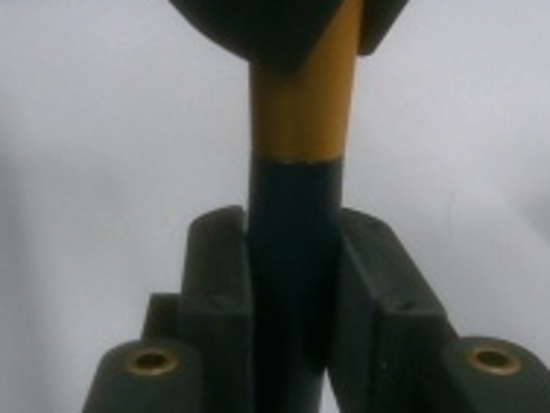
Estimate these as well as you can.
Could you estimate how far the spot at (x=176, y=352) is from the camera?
2.6in.
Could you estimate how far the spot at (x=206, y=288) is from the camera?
3.0in.
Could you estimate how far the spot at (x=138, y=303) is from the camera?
9.5in.
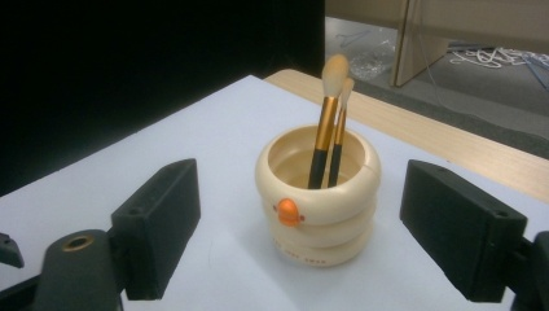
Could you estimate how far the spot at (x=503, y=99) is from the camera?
56.3in.
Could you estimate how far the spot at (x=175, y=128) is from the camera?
18.3in.
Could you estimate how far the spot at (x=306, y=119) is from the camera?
17.1in.
